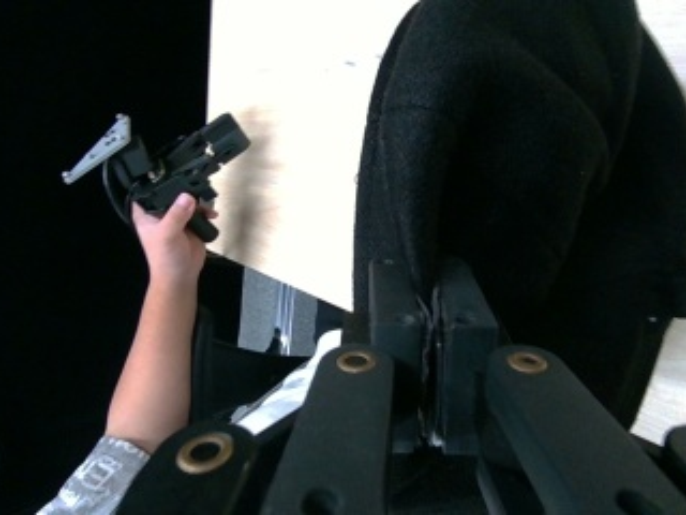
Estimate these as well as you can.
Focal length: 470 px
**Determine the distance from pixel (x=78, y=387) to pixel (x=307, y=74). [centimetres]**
127.1 cm.

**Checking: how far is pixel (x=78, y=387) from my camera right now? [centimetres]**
137.4 cm.

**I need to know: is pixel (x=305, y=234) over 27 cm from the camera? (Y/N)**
Y.

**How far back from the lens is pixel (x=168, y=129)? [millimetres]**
1316 mm.

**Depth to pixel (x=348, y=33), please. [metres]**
0.437 m.

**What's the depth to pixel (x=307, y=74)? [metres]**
0.488 m.

